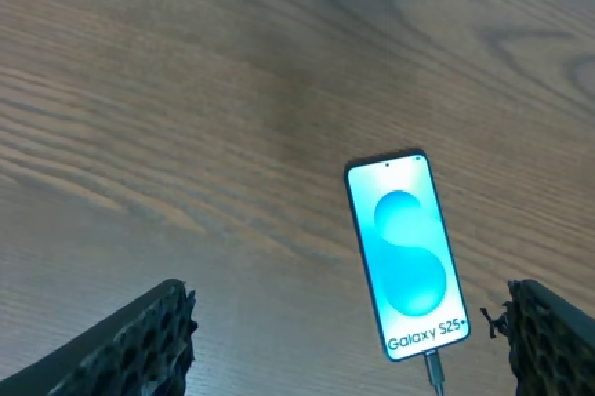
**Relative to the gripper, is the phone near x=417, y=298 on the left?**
No

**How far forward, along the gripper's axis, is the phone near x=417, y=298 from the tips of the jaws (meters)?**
0.199 meters

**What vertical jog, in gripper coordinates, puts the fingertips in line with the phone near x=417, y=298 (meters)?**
0.194 meters down

